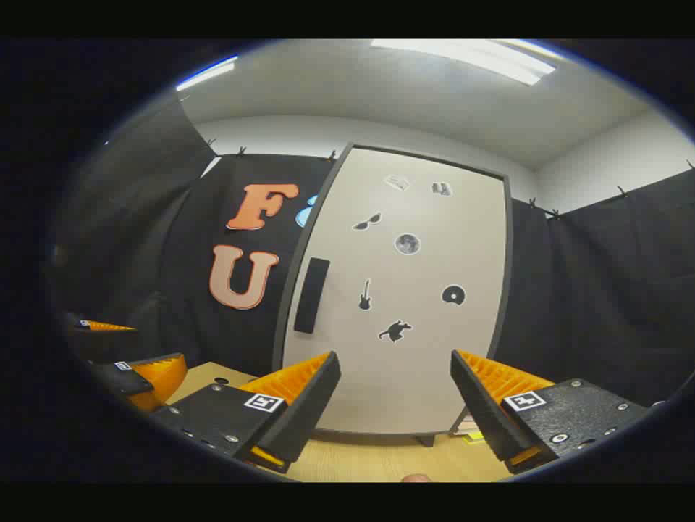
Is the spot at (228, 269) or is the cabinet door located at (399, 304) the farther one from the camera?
spot at (228, 269)
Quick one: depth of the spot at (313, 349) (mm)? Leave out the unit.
357
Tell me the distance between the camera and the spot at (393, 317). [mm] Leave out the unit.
360
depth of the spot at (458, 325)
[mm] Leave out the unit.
342
